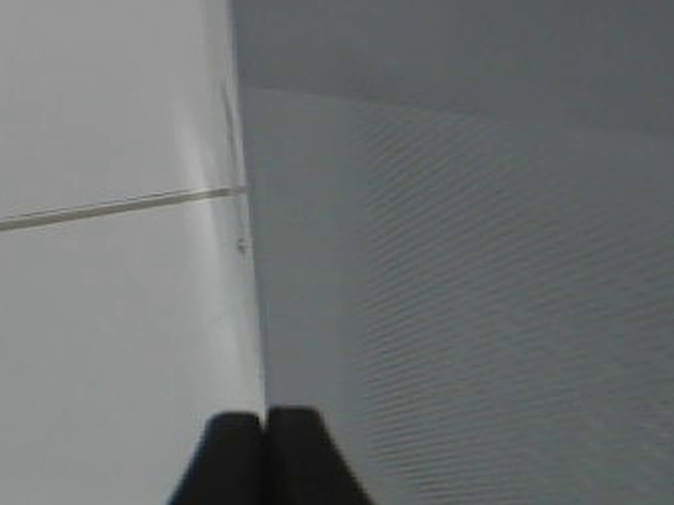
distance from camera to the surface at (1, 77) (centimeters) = 63.3
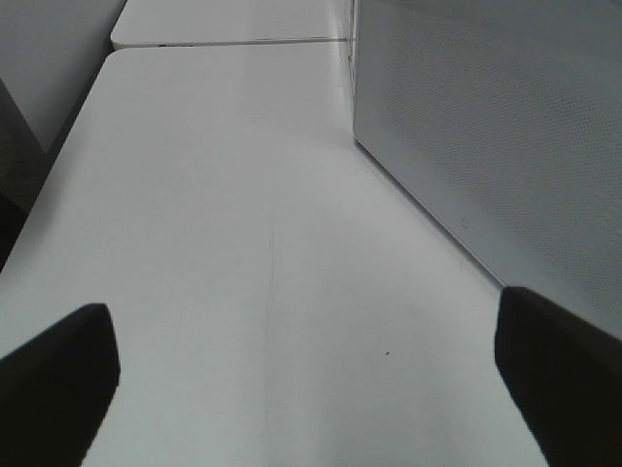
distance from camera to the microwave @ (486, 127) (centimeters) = 35.3
